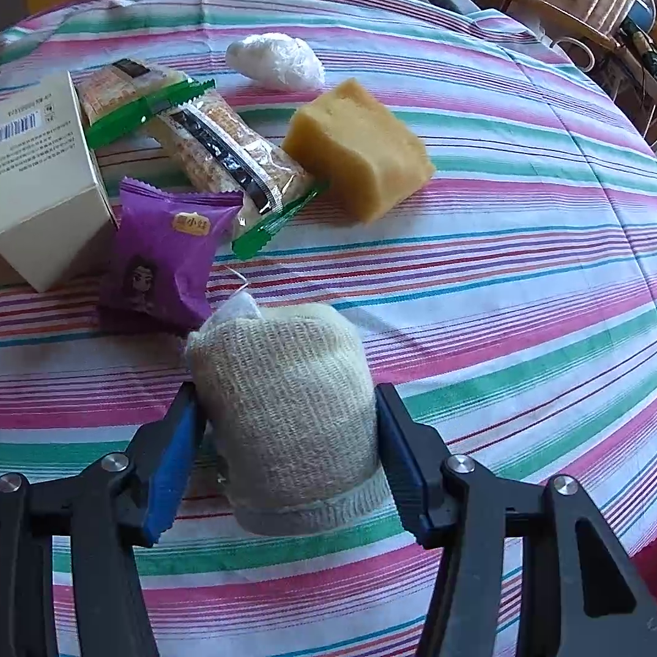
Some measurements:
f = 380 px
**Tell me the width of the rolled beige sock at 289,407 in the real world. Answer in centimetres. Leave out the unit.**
5.0

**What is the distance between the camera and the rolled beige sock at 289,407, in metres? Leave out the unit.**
0.099

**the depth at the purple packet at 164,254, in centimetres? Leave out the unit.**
13.5

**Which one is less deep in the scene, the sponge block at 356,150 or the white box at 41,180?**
white box

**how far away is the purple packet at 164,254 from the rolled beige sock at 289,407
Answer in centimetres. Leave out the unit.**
7.4

